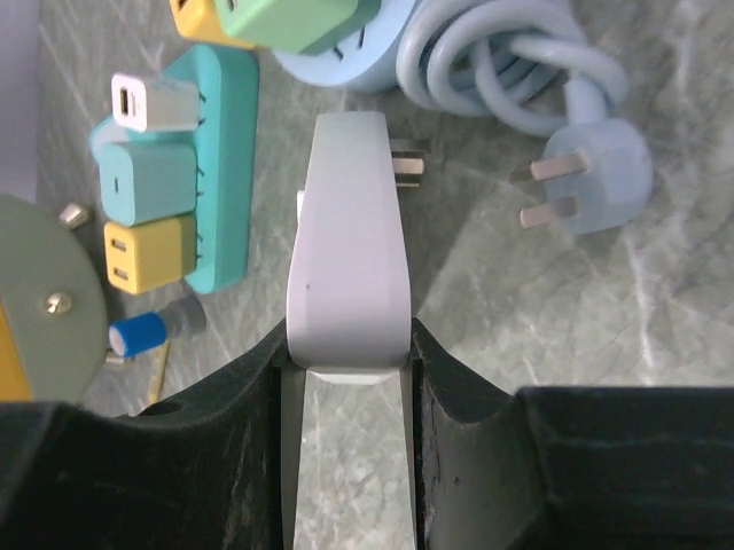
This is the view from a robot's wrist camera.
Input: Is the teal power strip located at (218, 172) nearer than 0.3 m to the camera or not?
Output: yes
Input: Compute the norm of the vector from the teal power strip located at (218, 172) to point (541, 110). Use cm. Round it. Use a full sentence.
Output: The distance of the teal power strip located at (218, 172) from point (541, 110) is about 18 cm.
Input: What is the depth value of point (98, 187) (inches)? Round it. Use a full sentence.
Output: Measured from the camera, point (98, 187) is 17 in away.
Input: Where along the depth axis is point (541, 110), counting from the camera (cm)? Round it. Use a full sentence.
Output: The estimated depth of point (541, 110) from the camera is 17 cm.
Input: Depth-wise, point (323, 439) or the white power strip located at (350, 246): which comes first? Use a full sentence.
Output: Depth-wise, of point (323, 439) and the white power strip located at (350, 246), the nearer is the white power strip located at (350, 246).
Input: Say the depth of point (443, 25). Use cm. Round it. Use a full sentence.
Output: From where the picture was taken, point (443, 25) is about 14 cm away.
